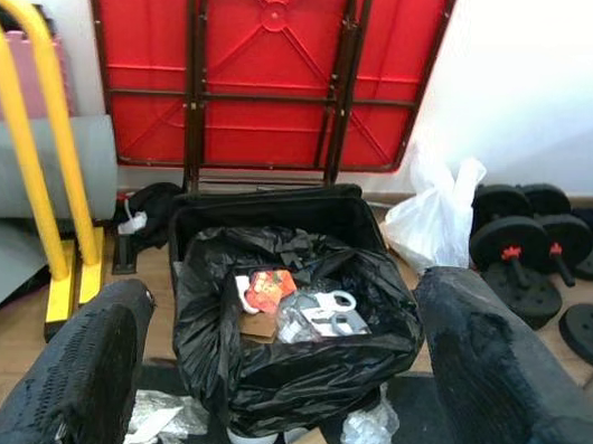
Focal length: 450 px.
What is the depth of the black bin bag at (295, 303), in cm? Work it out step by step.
True span ≈ 48.1 cm
Endpoints: (286, 192), (305, 425)
Apparent span = √((305 − 286)² + (425 − 192)²) = 234 px
Distance = focal length × true span / apparent span = 450 × 48.1 / 234 = 92.5 cm
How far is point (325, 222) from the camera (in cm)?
108.1
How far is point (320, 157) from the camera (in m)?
1.270
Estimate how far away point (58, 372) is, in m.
0.069
